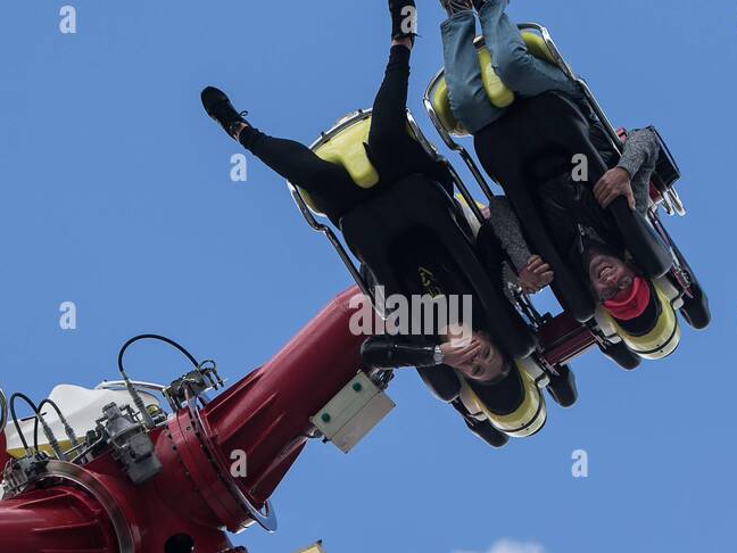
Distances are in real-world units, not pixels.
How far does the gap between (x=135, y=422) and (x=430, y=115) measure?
4279 mm

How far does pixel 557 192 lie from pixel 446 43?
1.60 meters

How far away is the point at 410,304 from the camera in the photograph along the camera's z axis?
1604cm

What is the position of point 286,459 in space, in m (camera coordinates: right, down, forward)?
(-0.80, 1.76, 17.46)

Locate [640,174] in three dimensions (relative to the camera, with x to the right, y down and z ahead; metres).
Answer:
(2.35, -0.88, 15.61)

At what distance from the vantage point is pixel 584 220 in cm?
1571

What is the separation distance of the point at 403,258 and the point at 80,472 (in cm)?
377

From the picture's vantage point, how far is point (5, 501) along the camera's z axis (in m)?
16.7

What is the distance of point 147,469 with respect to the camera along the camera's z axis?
17.2m

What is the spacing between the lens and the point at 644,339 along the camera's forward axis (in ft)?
53.6

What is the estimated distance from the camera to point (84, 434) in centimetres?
1770

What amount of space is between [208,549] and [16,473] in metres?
1.95

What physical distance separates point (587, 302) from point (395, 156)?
2125 millimetres

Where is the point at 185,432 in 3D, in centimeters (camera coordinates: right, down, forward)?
(-175, 150, 1735)

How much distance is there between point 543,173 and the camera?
15.6 m

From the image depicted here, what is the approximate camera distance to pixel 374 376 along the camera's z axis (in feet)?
56.0

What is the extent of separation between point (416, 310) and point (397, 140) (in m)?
1.55

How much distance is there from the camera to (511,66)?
15.2 meters
